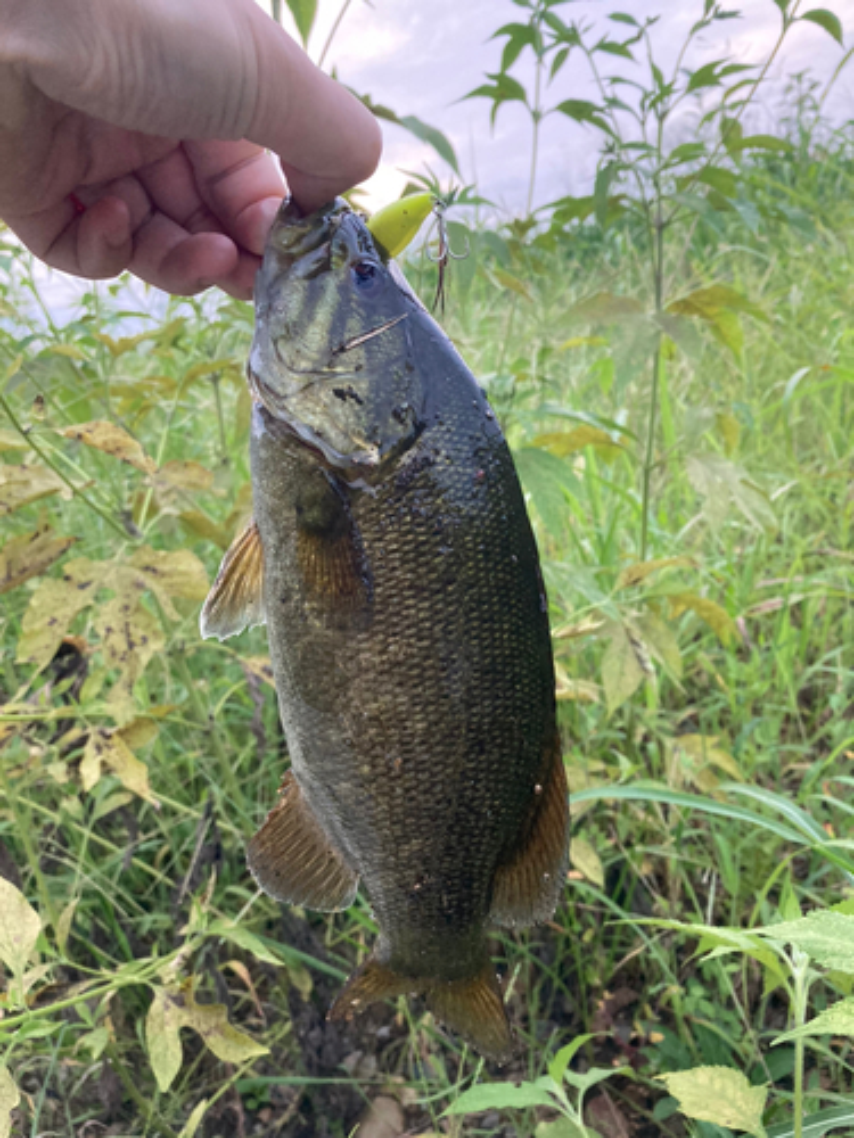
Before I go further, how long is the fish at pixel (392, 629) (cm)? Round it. 30 centimeters.
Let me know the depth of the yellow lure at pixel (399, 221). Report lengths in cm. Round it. 35 centimeters.
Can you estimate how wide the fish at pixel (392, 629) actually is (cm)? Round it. 12 centimeters.
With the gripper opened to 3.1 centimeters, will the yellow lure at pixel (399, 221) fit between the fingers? Yes.
